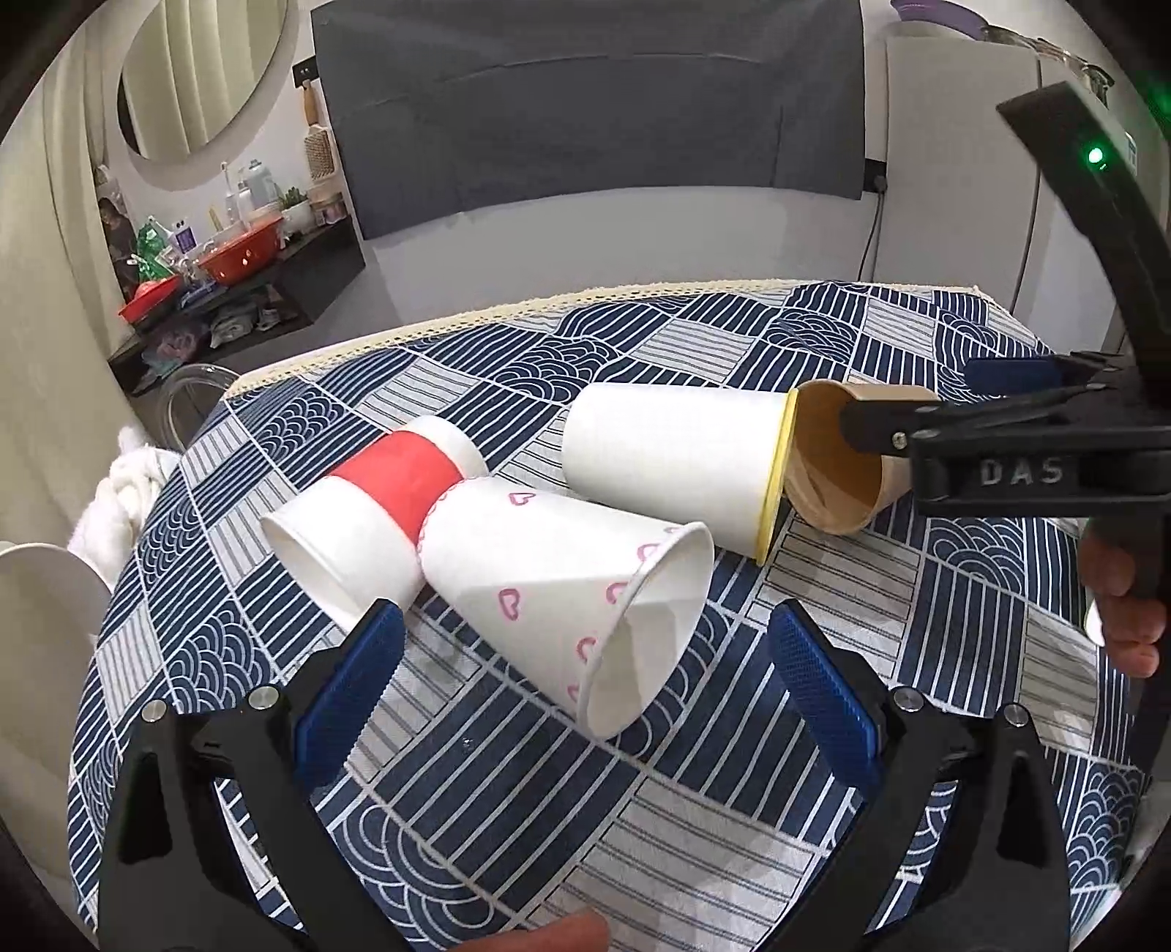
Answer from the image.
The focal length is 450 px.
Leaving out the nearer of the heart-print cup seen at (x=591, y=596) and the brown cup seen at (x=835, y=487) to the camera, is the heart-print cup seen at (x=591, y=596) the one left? no
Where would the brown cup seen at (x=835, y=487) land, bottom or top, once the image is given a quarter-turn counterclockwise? top
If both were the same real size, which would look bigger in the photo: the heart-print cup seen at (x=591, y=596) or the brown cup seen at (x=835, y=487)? the heart-print cup
